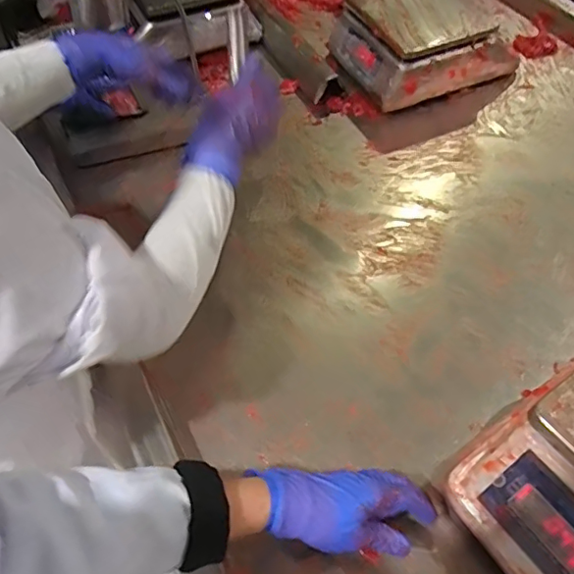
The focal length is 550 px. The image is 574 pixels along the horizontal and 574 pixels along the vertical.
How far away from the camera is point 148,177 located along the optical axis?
2.789ft

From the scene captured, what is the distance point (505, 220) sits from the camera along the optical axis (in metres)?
0.811

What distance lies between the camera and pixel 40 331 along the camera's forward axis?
392 mm

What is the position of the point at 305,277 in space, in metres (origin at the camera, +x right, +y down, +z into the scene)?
(0.025, -0.013, 0.750)

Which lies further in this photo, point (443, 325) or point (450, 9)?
point (450, 9)

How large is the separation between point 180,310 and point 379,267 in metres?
0.325

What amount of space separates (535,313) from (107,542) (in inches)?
22.69

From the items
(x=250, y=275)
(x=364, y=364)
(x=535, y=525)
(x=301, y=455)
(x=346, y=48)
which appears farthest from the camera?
(x=346, y=48)

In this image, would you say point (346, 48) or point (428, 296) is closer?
point (428, 296)

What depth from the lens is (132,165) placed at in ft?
2.854

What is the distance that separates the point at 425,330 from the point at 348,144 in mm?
370

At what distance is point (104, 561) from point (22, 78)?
54.6 centimetres

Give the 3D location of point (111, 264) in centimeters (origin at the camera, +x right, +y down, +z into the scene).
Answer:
(-13.5, -1.7, 42.7)

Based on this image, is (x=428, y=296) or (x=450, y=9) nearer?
(x=428, y=296)

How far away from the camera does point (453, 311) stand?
2.342 ft

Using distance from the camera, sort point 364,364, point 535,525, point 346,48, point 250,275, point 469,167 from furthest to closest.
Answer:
point 346,48 → point 469,167 → point 250,275 → point 364,364 → point 535,525

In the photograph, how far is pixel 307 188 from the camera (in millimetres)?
851

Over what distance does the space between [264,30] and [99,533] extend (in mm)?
955

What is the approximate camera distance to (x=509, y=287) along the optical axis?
2.420 ft

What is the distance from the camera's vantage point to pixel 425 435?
2.006 feet

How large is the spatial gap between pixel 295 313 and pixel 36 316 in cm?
37.4

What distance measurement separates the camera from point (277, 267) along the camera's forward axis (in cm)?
75.4

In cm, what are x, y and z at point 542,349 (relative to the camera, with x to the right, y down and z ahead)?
(31.4, 7.7, 67.9)
